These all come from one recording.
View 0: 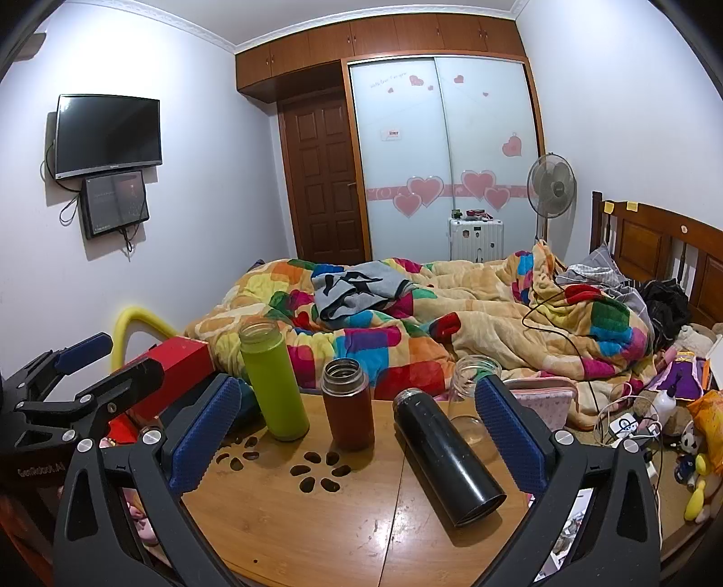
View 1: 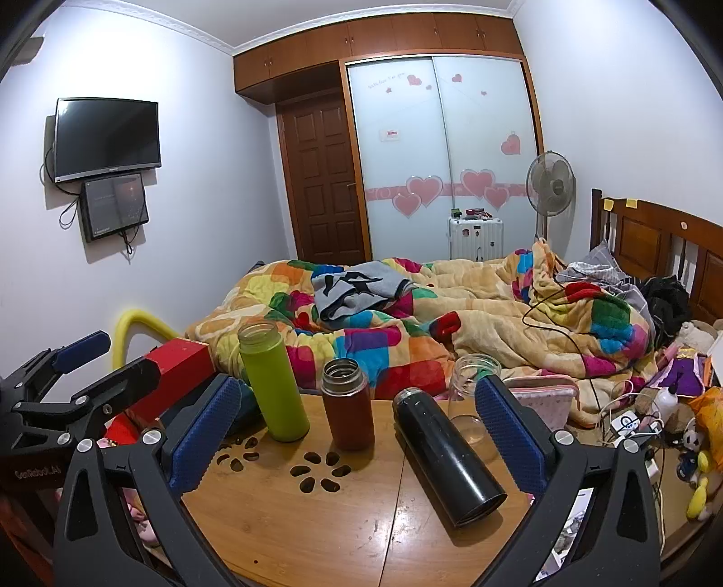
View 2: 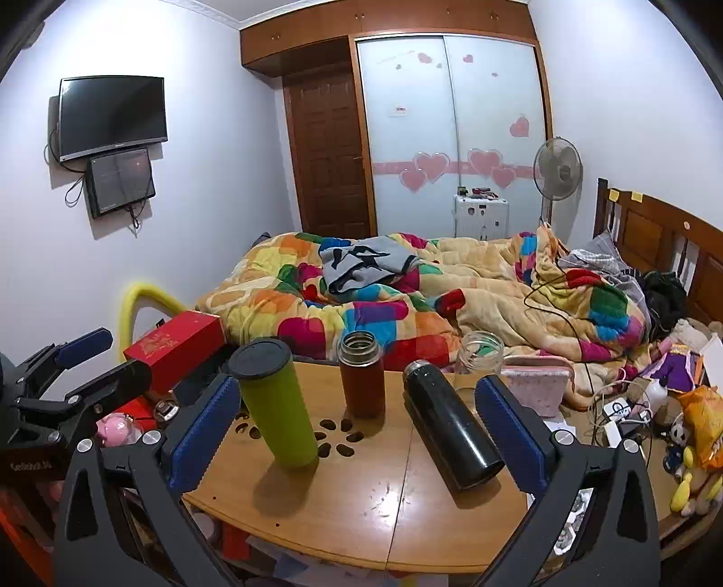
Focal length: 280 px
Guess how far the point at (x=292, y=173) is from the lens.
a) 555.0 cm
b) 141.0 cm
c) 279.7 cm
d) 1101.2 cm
c

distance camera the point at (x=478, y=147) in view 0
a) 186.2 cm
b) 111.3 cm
a

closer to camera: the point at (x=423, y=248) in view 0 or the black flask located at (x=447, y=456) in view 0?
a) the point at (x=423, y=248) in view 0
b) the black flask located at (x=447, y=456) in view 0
b

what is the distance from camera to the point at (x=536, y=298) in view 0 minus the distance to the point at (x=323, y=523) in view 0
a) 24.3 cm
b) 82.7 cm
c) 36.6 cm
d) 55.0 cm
d

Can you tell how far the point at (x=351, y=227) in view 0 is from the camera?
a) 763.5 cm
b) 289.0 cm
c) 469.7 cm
b

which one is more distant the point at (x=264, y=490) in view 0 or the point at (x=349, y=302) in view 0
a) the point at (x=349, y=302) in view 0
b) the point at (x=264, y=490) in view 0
a

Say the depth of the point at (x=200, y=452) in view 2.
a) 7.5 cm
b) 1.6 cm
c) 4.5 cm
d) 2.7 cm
a

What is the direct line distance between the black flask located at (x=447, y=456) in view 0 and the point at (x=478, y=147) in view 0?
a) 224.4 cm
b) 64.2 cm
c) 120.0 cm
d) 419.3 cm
a

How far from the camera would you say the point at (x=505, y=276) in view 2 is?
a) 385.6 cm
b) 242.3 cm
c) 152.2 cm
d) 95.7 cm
d

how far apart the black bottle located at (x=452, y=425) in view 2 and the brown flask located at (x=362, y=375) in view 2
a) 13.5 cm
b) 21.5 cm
a

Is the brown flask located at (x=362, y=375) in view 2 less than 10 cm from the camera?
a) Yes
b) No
b

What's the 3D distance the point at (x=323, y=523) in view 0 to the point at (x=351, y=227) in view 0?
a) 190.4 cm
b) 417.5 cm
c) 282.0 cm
c

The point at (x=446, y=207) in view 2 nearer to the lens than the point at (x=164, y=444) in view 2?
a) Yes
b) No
b

